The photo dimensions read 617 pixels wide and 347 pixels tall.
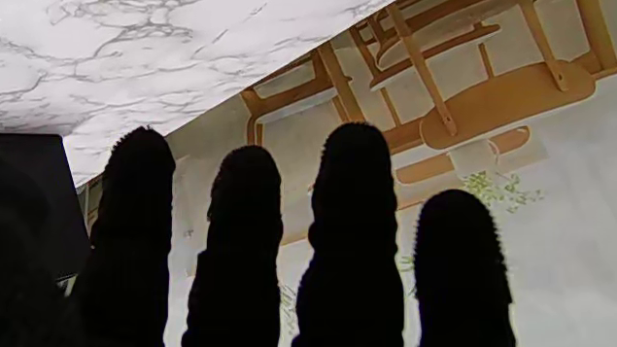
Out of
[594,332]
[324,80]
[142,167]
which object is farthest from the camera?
[324,80]

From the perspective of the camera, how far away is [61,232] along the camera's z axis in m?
0.50

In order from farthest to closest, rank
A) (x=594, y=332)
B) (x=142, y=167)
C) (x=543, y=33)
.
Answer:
(x=543, y=33) → (x=594, y=332) → (x=142, y=167)

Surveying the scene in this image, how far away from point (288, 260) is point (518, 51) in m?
0.37

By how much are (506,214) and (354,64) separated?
25.3cm

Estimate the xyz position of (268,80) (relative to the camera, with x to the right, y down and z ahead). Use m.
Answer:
(-0.059, -0.131, 0.745)

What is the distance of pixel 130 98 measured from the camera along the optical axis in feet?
1.63

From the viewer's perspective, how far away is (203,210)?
2.555ft

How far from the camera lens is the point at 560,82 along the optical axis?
624 millimetres

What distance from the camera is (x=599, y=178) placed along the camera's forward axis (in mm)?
598

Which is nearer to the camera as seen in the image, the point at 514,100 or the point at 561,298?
the point at 561,298

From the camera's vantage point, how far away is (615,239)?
58.6cm

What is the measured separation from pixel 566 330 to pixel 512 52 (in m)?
0.30

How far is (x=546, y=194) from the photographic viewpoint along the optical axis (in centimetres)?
61.3

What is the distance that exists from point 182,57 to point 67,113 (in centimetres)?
12.8

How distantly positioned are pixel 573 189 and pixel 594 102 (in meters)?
0.09

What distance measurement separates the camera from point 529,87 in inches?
24.93

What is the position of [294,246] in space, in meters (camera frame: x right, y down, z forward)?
(-0.022, 0.097, 0.717)

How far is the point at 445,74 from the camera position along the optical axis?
26.18 inches

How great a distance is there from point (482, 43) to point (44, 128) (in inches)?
19.62

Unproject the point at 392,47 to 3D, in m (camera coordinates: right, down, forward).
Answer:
(0.099, -0.157, 0.683)

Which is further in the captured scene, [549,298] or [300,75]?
[300,75]
